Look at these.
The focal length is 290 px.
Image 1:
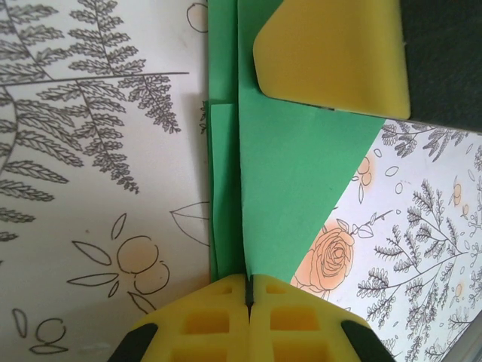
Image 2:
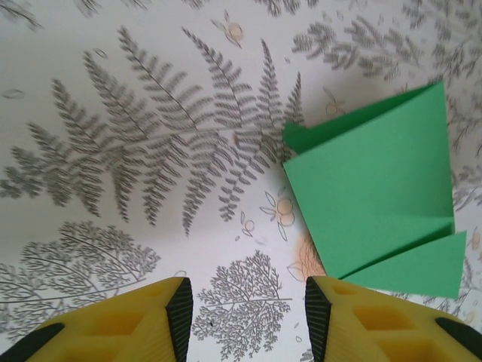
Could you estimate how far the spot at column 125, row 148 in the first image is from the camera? The spot at column 125, row 148 in the first image sits about 7.3 centimetres away.
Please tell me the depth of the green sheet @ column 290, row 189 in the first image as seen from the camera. It's about 10.2 centimetres away.
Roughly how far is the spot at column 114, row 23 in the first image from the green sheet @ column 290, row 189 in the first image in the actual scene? It comes to 7.0 centimetres.
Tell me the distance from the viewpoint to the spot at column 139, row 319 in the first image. Around 7.8 centimetres.
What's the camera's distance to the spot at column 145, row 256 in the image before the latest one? It's 7.8 centimetres away.
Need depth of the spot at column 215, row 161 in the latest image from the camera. Looks like 15.5 centimetres.
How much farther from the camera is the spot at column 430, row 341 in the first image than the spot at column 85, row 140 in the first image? by 11.1 centimetres
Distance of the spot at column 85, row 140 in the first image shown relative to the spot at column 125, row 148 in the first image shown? ~0.9 centimetres
